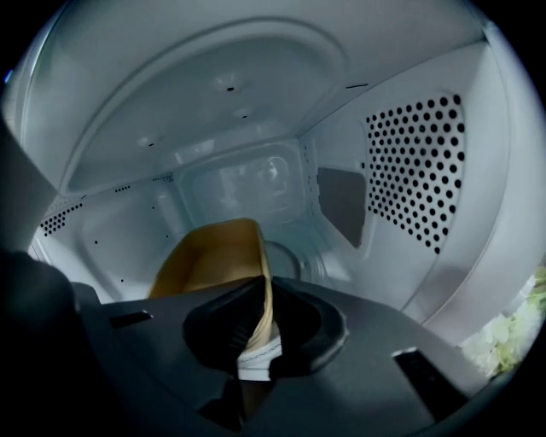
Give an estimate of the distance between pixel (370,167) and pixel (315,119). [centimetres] 10.3 cm
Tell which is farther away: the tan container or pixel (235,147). Pixel (235,147)
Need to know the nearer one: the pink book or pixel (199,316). Pink book not visible
